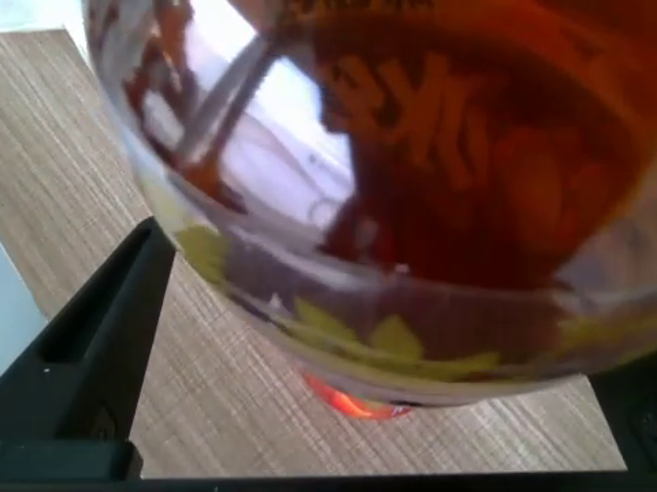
From the camera's viewpoint, the farther of the spot at (10, 454) and the spot at (125, 253) is the spot at (125, 253).
Between the spot at (341, 414) and the spot at (7, 302), the object deeper in the scene is the spot at (7, 302).
The spot at (10, 454) lies at a distance from the spot at (32, 170) of about 22 centimetres.
